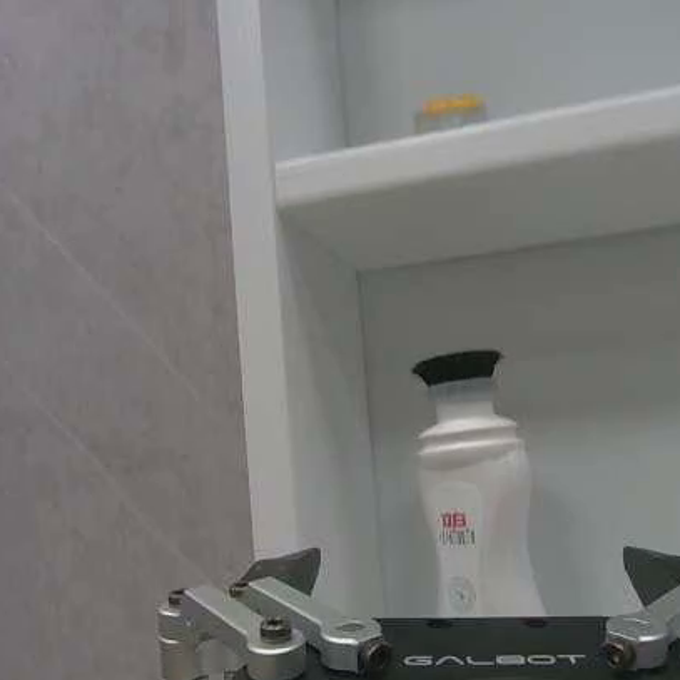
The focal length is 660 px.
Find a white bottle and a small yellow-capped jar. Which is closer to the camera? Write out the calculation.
White bottle: at (478, 493), depth: about 23.2 cm
Small yellow-capped jar: at (448, 114), depth: about 28.7 cm
Depths: 23.2 < 28.7
Closer to the camera: white bottle
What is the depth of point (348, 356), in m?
0.295
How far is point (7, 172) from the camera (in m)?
0.385
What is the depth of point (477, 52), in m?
0.321
